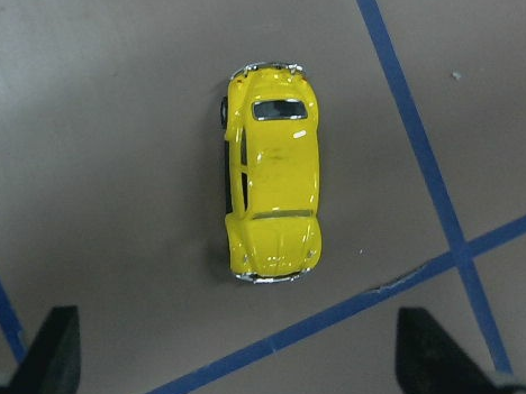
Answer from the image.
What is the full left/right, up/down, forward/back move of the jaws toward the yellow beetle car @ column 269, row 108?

2.3 cm to the right, 6.0 cm up and 8.7 cm forward, relative to the hand.

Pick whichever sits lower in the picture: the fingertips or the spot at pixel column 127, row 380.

In the picture, the spot at pixel column 127, row 380 appears lower than the fingertips.

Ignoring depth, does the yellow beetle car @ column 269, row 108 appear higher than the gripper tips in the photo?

Yes.

